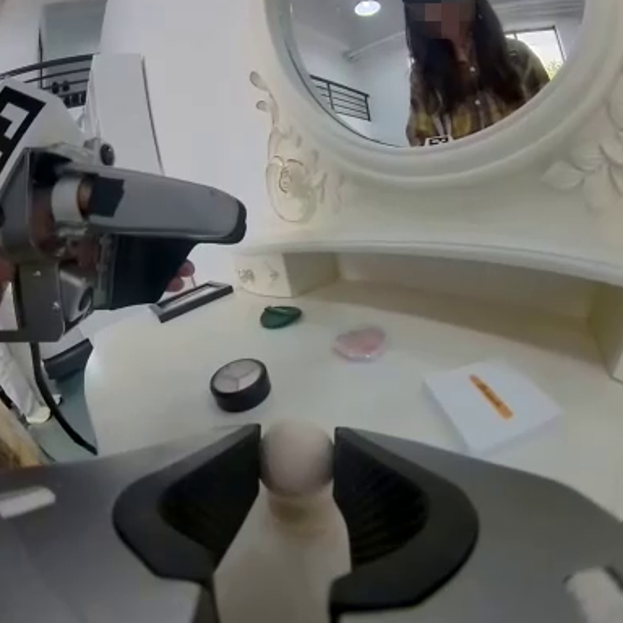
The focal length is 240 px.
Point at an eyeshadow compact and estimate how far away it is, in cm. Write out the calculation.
Pixel: (240, 382)
Opposite edges: (211, 395), (268, 376)
Apparent span = sqrt((268 - 211)**2 + (395 - 376)**2) = 60 px
True span ~ 4.7 cm
Distance from the camera = focal length * true span / apparent span = 240 * 4.7 / 60 = 18.8 cm
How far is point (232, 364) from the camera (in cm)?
21.1
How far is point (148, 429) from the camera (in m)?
0.170
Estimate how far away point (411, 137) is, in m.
0.665
